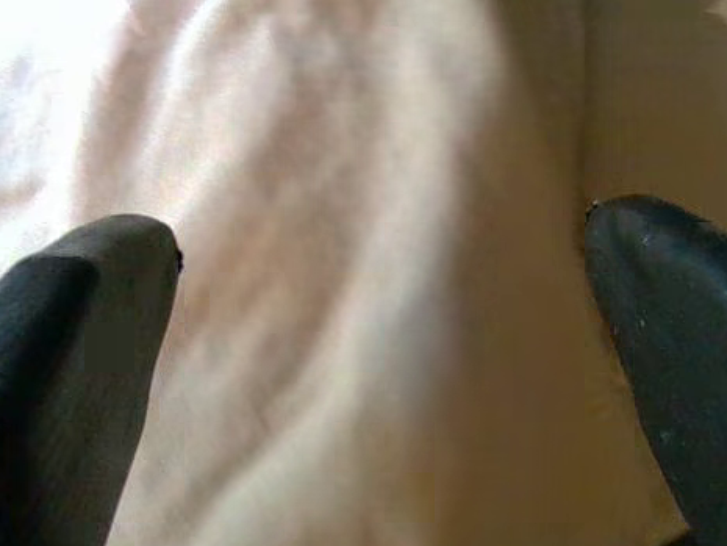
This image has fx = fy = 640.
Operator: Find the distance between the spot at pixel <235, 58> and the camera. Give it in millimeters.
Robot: Close to 149 millimeters.
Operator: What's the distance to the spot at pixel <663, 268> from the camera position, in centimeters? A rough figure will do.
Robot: The camera is 8 centimeters from the spot at pixel <663, 268>.
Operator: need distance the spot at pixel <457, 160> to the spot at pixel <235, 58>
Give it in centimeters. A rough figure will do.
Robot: Just about 6 centimeters.
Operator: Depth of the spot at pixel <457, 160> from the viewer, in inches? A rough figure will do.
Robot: About 5 inches from the camera.
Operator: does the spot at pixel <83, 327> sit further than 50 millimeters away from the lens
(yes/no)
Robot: yes
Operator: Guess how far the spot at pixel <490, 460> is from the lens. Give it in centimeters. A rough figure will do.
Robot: 12 centimeters.
